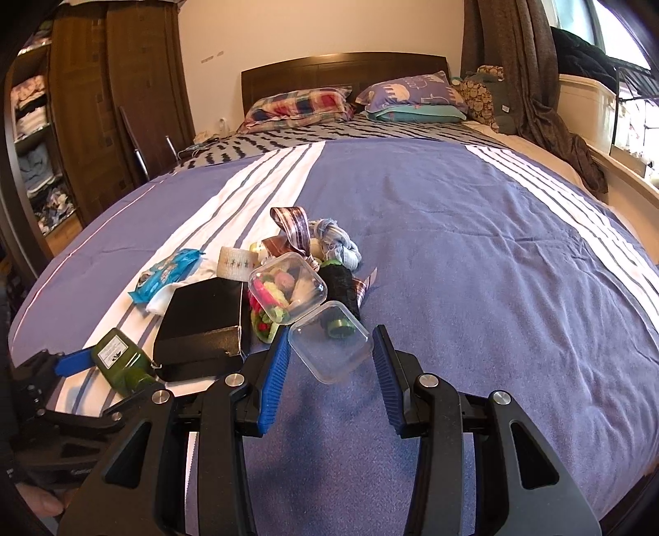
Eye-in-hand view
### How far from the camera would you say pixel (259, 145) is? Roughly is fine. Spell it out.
ninety-seven centimetres

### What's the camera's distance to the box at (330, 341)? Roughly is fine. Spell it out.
eleven centimetres

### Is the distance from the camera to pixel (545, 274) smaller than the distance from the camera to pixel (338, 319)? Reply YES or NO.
NO

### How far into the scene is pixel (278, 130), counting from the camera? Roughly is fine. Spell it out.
one hundred twenty-six centimetres

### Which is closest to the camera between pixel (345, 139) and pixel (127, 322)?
pixel (127, 322)

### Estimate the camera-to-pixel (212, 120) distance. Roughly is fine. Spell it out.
one hundred sixty-three centimetres

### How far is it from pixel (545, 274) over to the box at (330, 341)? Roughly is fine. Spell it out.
twenty-four centimetres

